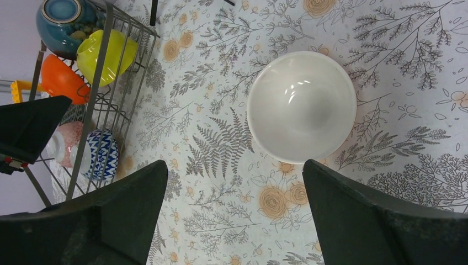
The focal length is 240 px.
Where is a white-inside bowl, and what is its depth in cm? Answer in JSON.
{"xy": [301, 103], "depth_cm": 29.6}
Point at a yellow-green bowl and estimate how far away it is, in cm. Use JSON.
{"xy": [90, 47], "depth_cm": 39.4}
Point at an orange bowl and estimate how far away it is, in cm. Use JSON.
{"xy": [62, 83], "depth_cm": 44.5}
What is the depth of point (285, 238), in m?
0.318
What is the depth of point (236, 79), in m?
0.355
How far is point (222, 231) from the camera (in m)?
0.375
